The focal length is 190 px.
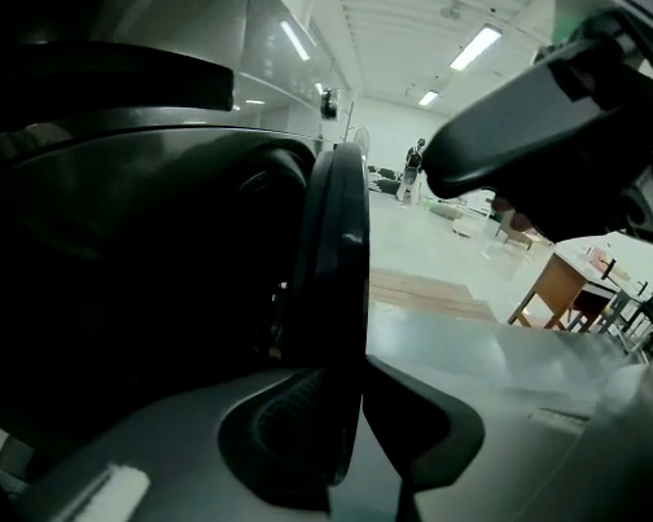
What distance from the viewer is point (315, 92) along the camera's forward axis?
229mm

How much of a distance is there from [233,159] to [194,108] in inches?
1.96

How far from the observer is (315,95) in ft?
0.759

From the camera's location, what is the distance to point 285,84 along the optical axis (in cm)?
15.6

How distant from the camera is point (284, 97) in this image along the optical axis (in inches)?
6.41

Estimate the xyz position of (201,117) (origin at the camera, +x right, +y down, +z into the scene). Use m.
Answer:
(-0.078, -0.086, 0.094)

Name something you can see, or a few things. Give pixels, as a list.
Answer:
- washing machine door [338,257]

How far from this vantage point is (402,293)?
127.3 cm

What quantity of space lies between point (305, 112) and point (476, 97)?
474.5 centimetres

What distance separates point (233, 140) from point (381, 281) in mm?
1351

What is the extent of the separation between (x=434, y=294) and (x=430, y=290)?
46 millimetres

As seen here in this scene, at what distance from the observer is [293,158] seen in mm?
226

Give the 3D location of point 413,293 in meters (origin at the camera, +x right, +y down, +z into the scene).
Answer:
(0.617, 0.232, 1.289)

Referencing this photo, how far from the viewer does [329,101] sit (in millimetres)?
293

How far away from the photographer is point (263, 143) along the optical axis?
0.531ft
